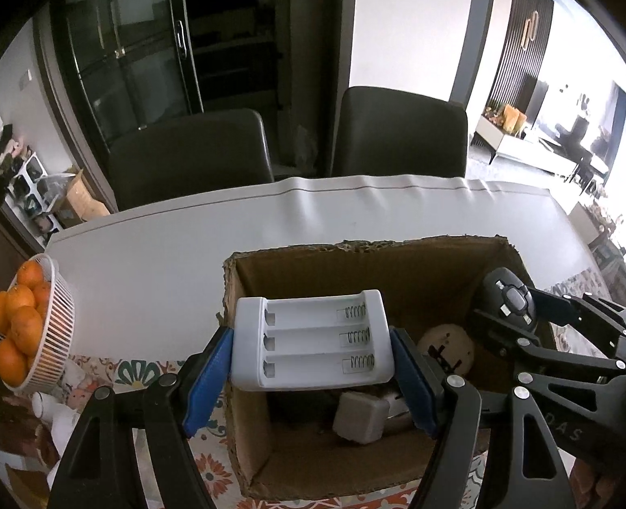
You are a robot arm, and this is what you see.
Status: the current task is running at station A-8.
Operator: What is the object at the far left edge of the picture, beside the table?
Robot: It is a white slatted basket filled with orange fruit.
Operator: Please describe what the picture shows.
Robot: A black gripper with blue pads holds a white battery charger above an open cardboard box on a table, with dark chairs and a basket of orange fruit nearby.
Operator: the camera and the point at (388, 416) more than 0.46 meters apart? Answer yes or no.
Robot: No
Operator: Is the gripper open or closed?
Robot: Partly open, around an object.
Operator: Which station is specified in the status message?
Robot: The station specified is A-8.
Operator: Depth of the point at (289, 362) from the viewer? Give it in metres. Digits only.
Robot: 0.109
